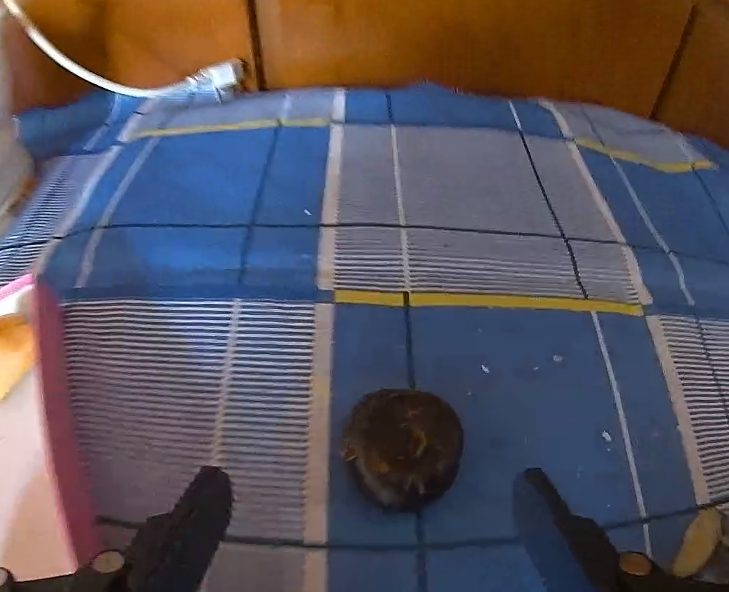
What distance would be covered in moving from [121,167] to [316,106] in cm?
15.1

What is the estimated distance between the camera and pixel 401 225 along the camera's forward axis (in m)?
0.235

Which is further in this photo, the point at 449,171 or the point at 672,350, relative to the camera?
the point at 449,171

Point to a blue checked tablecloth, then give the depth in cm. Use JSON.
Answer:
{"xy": [483, 197], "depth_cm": 25.3}

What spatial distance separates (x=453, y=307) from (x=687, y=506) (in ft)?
0.486

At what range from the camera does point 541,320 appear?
20.0 cm

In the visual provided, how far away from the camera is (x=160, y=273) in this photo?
20.8cm

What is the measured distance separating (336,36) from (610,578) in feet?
1.272

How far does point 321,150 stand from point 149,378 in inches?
7.07

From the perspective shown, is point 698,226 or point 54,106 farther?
point 54,106

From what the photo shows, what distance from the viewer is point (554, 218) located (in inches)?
9.68

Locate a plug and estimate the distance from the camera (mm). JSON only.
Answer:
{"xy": [219, 72], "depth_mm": 316}

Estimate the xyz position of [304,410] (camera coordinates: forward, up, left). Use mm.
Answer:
(169, -45, 24)

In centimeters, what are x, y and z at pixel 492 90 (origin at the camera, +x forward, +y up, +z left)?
(36.4, 19.4, -11.5)

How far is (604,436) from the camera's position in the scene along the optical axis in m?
0.164

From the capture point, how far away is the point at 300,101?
0.320 meters

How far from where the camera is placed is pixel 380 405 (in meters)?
0.147

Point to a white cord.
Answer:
(38,33)

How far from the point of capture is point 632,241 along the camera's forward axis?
0.782ft

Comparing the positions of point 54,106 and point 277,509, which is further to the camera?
point 54,106
